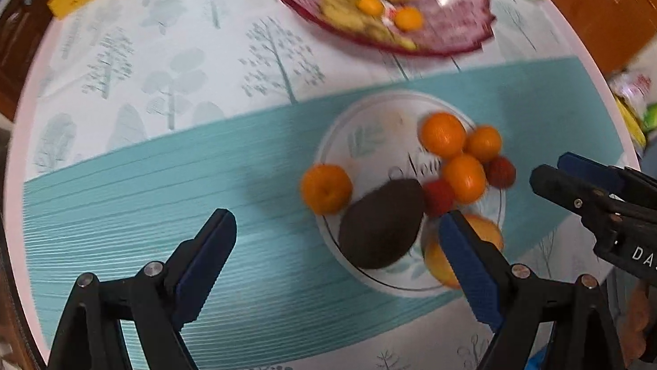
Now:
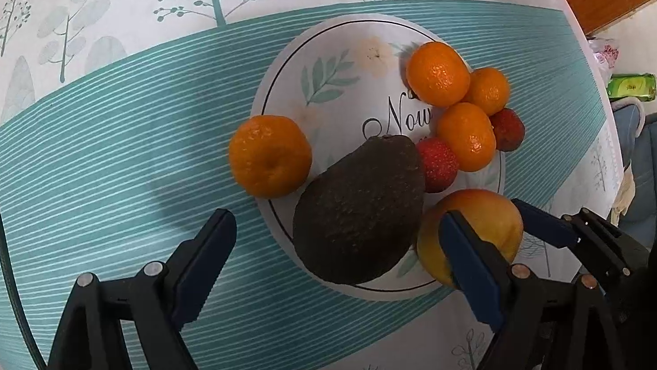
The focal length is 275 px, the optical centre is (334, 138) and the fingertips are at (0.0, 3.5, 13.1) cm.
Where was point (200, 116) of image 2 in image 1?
[279, 161]
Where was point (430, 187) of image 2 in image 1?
[433, 212]
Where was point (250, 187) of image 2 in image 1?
[312, 206]
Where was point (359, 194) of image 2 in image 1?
[378, 209]
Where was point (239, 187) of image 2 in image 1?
[305, 207]
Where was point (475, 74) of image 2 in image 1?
[473, 132]
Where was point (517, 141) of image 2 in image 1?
[510, 181]
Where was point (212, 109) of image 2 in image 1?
[288, 157]
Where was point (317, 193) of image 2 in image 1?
[353, 209]
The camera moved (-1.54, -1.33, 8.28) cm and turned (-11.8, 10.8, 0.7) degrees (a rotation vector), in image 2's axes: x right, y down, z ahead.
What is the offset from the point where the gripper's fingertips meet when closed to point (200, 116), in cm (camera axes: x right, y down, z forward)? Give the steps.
In image 1: (279, 161)
Lens distortion: too large to triangulate
Estimated depth ≈ 14.5 cm
Right of the camera ≈ -7.8 cm
Down from the camera ≈ -1.3 cm
Offset = (right, down, depth) - fingertips = (-7.8, -1.3, 14.5) - (0.0, 3.5, 13.1) = (-7.8, -4.8, 1.4) cm
Between the fingers? no
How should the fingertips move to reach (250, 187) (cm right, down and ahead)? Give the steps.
In image 1: (312, 206)
Lens distortion: small
Corrected for the turn = (312, 206) rotated by (11.8, -10.8, -0.7) degrees = (260, 150)
Shift in y = 150 - 187 = -37 px
Pixels from centre = 150 - 138 = 12 px
Depth = (focal length * move down - pixels from centre * move ahead) / shift = (275 * (-1.33) - 12 * 8.28) / (-37) = (-365.75 - 99.36) / (-37) = -465.11 / (-37) = 12.6 cm
Right of the camera ≈ -4.0 cm
Down from the camera ≈ 2.3 cm
Offset = (right, down, depth) - fingertips = (-4.0, 2.3, 12.6) - (0.0, 3.5, 13.1) = (-4.0, -1.2, -0.5) cm
Between the fingers? maybe
